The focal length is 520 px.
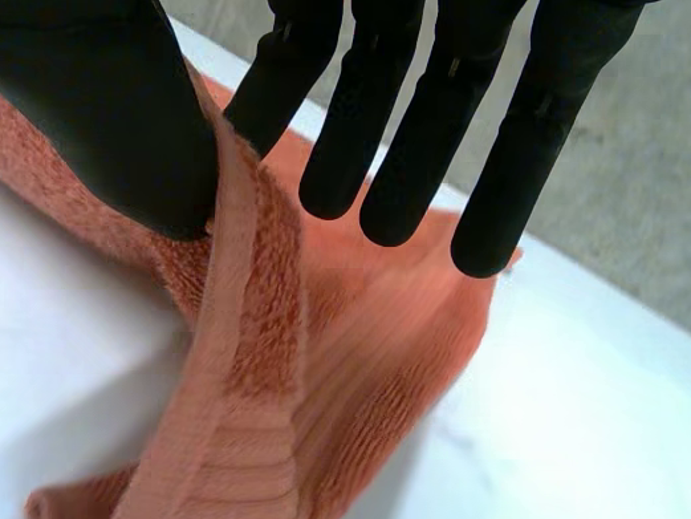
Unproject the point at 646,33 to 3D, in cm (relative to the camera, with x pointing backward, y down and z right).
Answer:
(-46.5, -19.5, 26.0)

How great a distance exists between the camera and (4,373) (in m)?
0.13

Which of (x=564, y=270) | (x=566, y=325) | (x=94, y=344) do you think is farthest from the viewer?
(x=564, y=270)

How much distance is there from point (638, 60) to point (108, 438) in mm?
517

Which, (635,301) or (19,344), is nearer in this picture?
(19,344)

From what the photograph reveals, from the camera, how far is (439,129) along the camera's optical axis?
0.13m

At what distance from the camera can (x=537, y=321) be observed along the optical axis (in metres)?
0.35

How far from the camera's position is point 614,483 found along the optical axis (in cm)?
23.2

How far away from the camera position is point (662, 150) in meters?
0.49

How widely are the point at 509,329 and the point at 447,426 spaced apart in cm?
12.5

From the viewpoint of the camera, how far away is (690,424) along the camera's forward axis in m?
0.33

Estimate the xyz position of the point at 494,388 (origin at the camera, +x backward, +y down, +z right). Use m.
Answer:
(-0.251, 0.061, 0.070)

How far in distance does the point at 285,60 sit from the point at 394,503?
0.13 meters

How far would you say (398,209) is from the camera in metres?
0.14

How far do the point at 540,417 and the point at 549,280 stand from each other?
21.7cm

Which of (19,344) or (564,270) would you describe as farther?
(564,270)

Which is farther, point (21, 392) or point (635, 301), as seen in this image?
point (635, 301)

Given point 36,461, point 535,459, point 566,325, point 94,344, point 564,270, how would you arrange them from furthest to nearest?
point 564,270 → point 566,325 → point 535,459 → point 94,344 → point 36,461

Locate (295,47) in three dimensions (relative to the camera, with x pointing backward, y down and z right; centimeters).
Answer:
(-13.0, -5.3, -1.3)

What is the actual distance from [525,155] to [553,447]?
16.2cm

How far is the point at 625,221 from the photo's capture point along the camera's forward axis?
51.9cm

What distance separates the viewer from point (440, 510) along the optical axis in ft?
0.56

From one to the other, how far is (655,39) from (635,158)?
10.3cm
